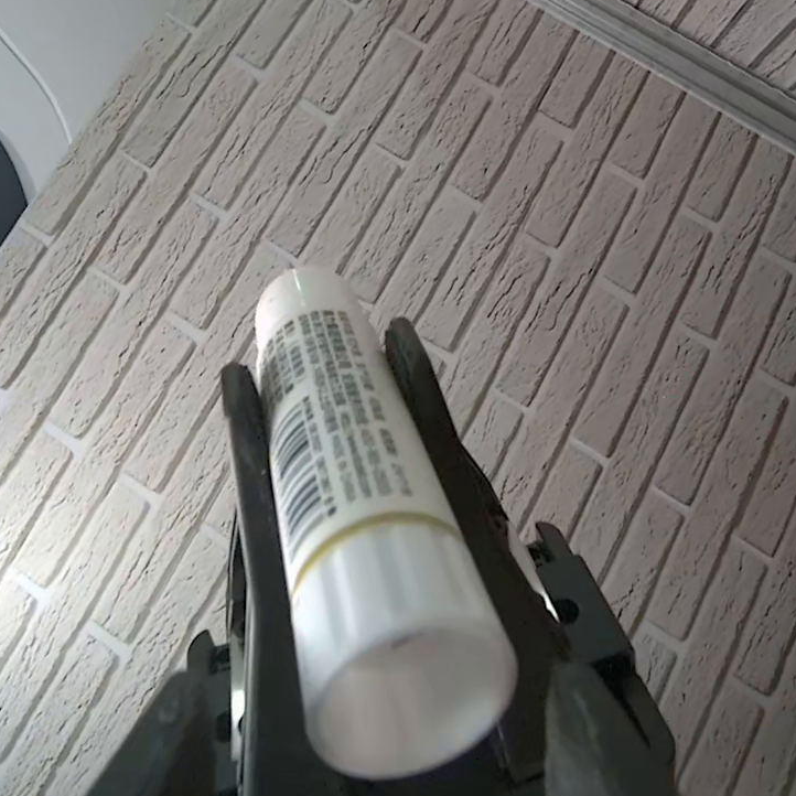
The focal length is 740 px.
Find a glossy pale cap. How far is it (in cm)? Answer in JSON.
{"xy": [409, 670], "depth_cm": 8.6}
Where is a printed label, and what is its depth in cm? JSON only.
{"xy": [335, 431], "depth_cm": 11.3}
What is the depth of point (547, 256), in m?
0.816
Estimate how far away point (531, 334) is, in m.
0.797
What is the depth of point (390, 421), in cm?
11.6
